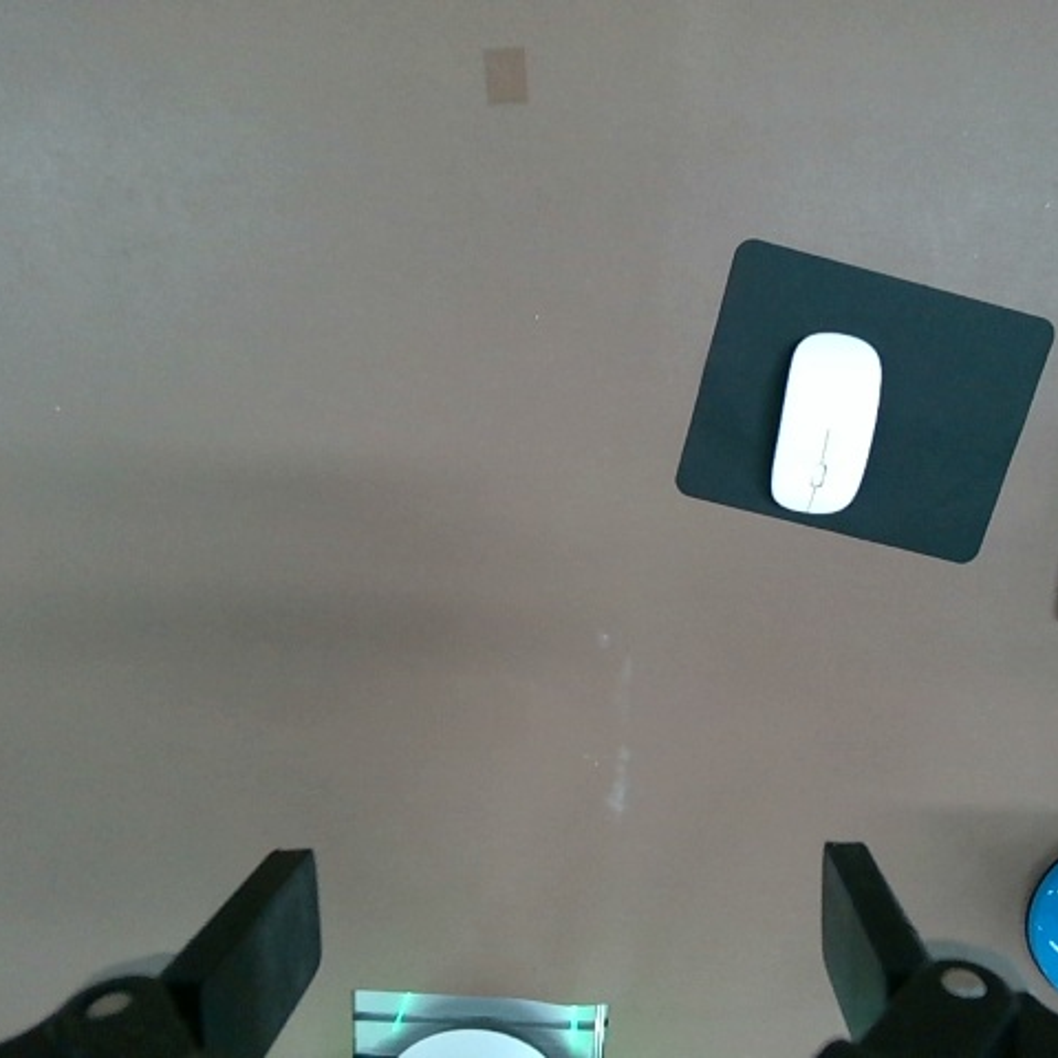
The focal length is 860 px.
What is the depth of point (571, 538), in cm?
56.0
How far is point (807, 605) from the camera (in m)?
0.57
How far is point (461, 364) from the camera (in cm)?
53.3
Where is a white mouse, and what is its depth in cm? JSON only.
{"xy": [834, 375], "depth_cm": 51.5}
